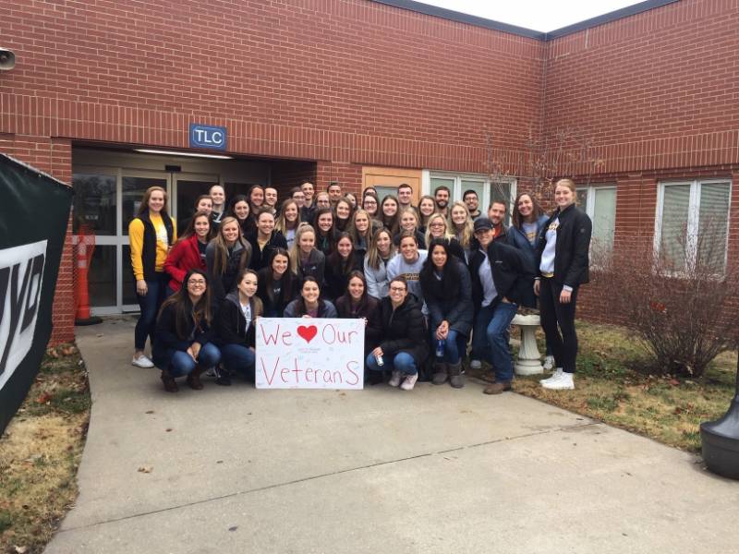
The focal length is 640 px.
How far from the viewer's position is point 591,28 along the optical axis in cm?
1084

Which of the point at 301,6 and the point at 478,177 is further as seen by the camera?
the point at 478,177

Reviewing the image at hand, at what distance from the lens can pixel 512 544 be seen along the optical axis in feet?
10.9

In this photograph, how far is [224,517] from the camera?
357 cm

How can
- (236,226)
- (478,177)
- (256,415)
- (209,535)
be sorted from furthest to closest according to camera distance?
1. (478,177)
2. (236,226)
3. (256,415)
4. (209,535)

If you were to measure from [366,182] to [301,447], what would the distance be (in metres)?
6.03

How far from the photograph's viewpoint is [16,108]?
7500 mm

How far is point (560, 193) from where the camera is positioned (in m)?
6.05

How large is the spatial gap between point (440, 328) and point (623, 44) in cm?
680

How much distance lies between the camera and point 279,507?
370 centimetres

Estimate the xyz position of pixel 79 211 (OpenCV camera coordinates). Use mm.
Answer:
(-4410, -992, 9734)

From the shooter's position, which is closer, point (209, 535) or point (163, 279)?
point (209, 535)

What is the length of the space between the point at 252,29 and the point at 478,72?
404cm

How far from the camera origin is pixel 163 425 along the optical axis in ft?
16.8

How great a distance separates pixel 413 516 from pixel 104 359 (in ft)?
16.2

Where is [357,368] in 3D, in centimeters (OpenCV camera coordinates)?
(-11, 89, 622)

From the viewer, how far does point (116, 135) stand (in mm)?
8109

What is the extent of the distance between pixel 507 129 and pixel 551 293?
5.81 metres

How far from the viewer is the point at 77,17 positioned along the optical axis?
7828 mm

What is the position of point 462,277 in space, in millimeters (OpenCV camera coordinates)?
(923, 5, 6355)

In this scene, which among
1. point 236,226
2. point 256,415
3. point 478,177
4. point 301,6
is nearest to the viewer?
point 256,415

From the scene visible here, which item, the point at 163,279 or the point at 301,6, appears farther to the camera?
the point at 301,6

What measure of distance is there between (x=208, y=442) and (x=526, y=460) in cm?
231
